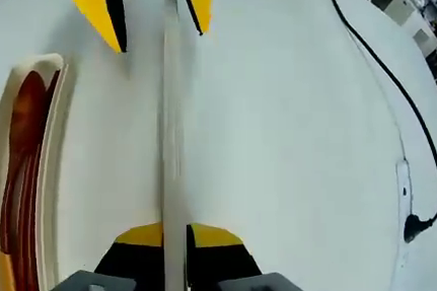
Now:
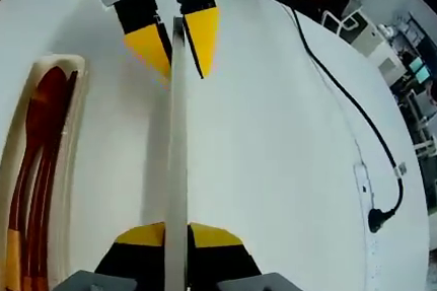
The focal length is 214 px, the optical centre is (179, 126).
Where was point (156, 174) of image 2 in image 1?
[148, 186]
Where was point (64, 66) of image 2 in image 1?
[44, 68]
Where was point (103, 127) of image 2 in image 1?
[89, 130]
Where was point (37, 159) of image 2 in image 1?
[21, 172]
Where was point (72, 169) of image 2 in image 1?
[56, 181]
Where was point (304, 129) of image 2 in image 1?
[340, 117]
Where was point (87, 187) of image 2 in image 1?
[71, 201]
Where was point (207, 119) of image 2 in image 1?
[215, 111]
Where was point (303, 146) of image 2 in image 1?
[338, 140]
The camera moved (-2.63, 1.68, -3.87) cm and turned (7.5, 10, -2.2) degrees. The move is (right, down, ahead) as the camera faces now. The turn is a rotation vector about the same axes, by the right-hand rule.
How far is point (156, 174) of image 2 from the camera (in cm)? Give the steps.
Match in image 1: (148, 186)
Lens distortion: small
Corrected for the turn = (148, 186) rotated by (-7.5, -10, 2.2) degrees = (103, 219)
Parallax in x = 103 - 156 = -53 px
Pixels from centre = 103 - 179 = -76 px
Depth = (focal length × move right - pixels from centre × move ahead) / parallax = (214 × (-2.63) - (-76) × (-3.87)) / (-53) = (-562.82 - 294.12) / (-53) = -856.94 / (-53) = 16.2 cm
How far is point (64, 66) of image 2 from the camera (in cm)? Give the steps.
Match in image 1: (44, 68)
Lens distortion: too large to triangulate
Depth by eye ≈ 16.5 cm
